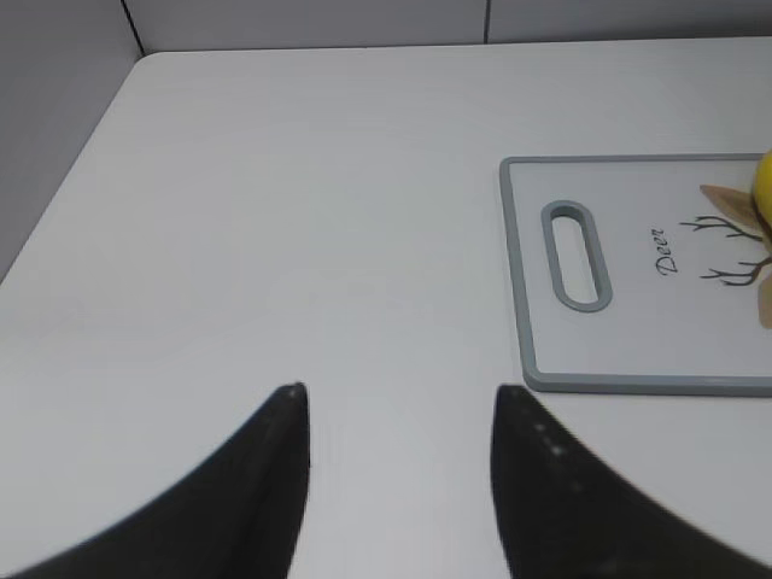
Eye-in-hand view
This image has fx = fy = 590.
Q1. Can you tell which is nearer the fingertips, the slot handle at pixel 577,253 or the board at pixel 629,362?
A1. board

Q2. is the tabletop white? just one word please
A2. yes

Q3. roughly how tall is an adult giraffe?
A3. an adult giraffe is usually around 4.5 to 5.5 meters tall.

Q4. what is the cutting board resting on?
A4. a white table

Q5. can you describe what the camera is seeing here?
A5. a mostly empty white tabletop with a white, gray-edged cutting board at the right, partly cut off by the frame. the board has a slot handle and a deer drawing, with something yellow at the very edge of the view. two dark gripper fingers poke in from the bottom.

